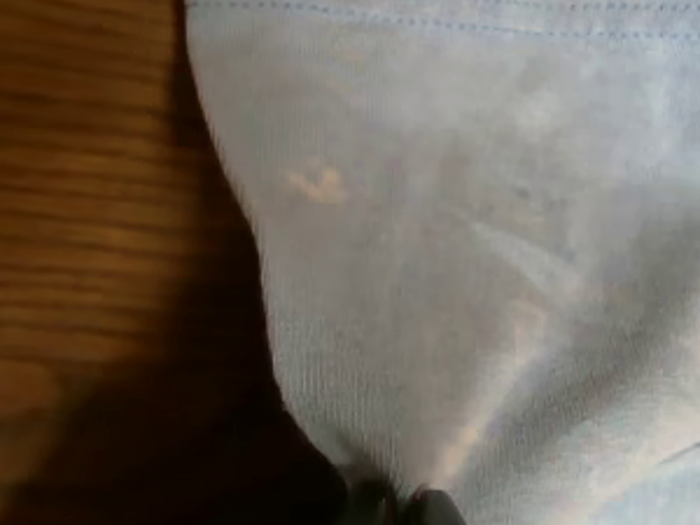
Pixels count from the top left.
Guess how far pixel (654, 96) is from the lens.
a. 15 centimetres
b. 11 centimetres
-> a
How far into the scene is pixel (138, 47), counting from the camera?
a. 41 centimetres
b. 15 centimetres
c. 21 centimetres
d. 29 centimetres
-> b
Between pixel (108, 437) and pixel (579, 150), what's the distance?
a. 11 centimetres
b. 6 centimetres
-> a
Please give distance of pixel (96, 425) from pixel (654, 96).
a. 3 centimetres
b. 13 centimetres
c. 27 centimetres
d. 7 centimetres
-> b
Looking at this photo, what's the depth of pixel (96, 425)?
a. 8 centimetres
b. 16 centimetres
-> b
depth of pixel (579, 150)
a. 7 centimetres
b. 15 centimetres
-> b
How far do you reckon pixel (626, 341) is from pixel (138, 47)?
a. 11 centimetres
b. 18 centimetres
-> a
